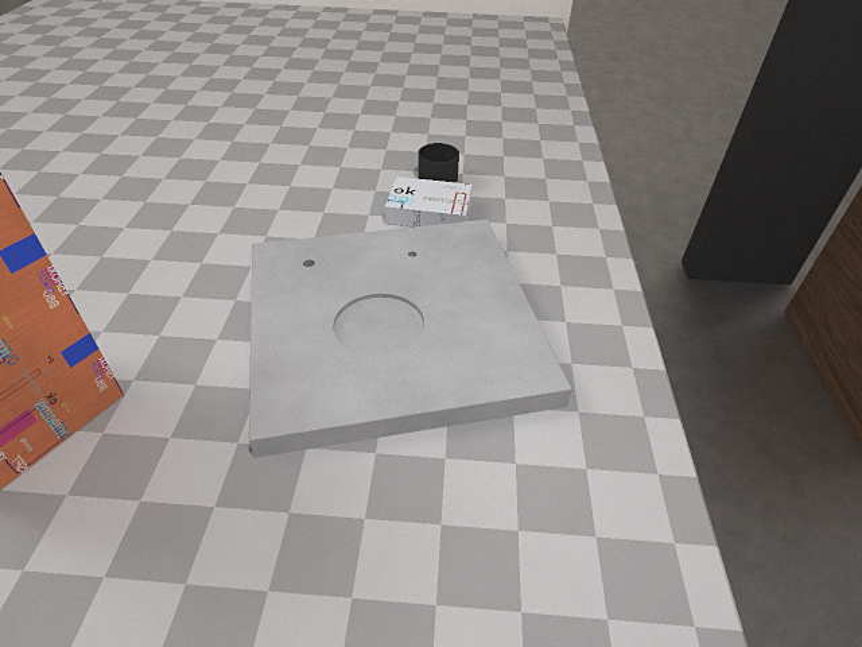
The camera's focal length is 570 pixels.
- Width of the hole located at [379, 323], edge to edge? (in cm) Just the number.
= 5
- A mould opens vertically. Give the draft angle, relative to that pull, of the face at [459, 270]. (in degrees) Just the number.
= 90
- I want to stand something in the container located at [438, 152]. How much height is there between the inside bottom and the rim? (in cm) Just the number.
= 2
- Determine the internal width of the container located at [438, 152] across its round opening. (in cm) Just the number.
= 3
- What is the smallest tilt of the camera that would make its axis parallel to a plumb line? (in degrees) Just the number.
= 46
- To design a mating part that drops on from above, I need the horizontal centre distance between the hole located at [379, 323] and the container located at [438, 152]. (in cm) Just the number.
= 19
